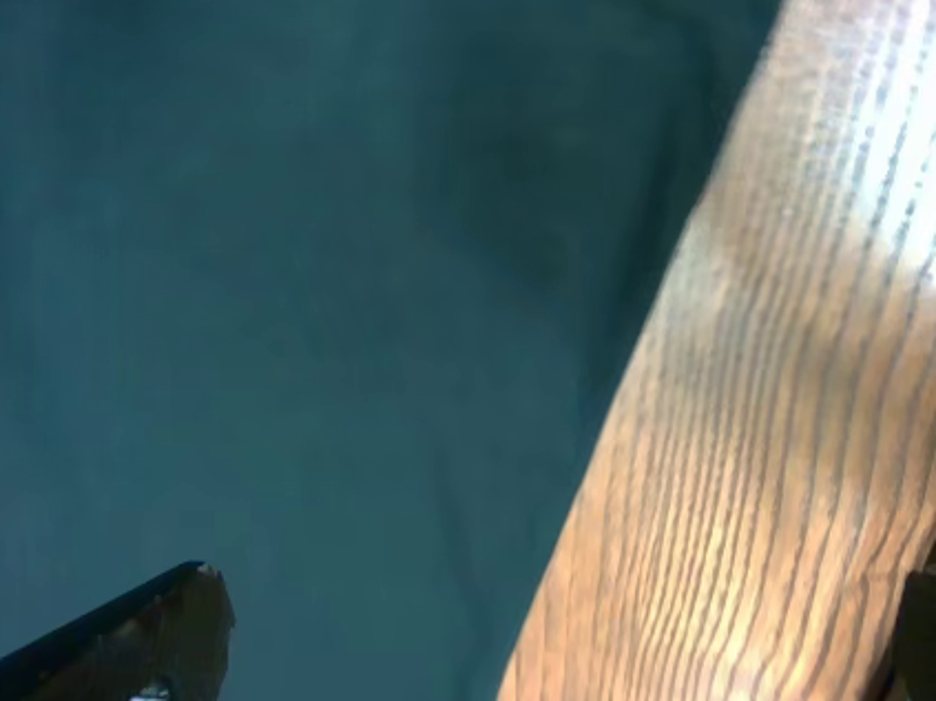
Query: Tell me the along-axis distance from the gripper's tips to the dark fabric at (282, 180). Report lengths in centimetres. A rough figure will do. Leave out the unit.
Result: 12
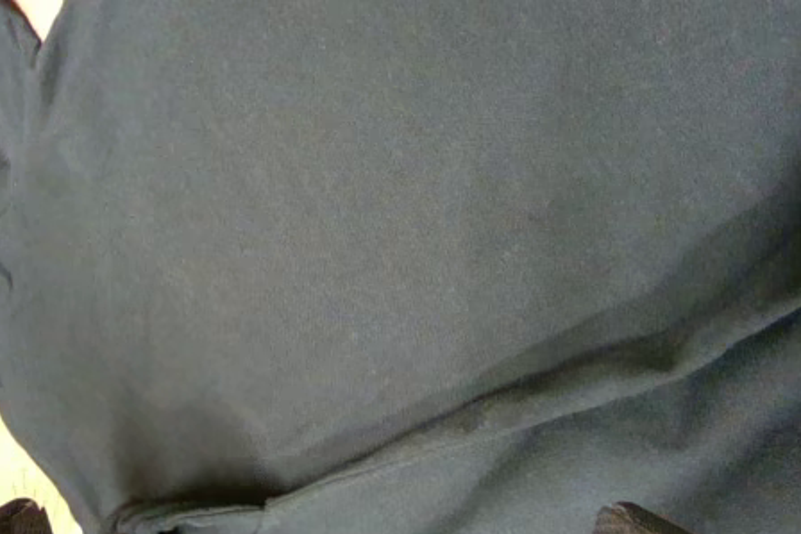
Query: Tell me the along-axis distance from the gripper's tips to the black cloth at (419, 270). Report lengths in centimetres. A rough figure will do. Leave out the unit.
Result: 14
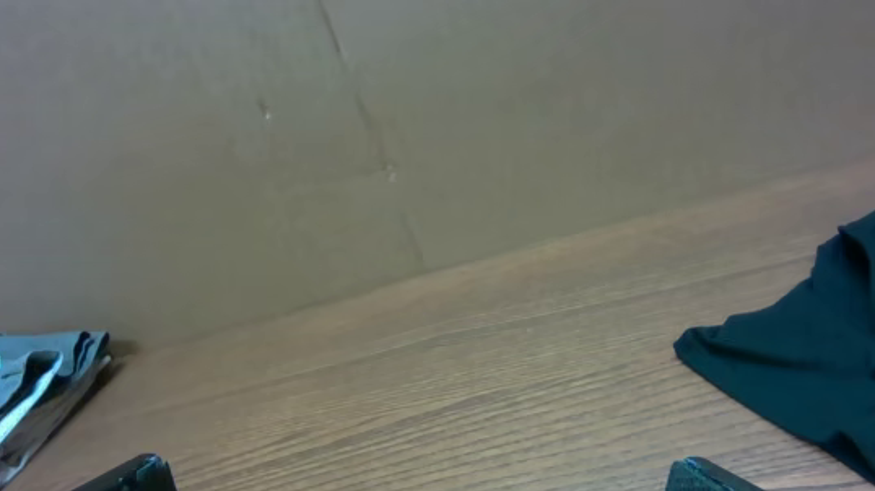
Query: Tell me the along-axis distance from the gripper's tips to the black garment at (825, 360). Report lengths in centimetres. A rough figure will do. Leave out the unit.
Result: 20
